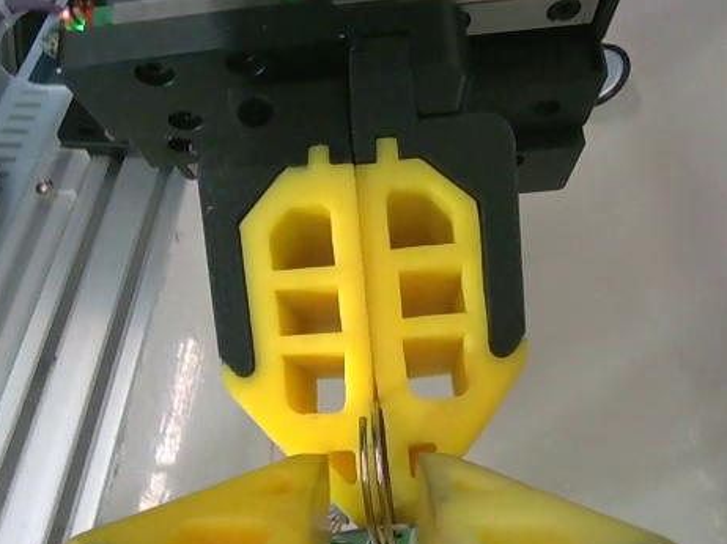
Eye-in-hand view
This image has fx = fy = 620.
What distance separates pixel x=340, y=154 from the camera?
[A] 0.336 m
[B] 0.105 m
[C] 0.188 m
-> B
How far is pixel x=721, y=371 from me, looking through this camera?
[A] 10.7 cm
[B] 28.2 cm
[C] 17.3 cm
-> B
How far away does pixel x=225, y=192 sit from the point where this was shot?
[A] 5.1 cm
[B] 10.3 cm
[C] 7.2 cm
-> B
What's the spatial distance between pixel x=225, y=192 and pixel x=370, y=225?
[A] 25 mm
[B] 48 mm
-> A
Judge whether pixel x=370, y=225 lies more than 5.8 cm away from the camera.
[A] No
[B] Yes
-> B
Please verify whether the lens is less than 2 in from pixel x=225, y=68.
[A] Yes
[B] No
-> B
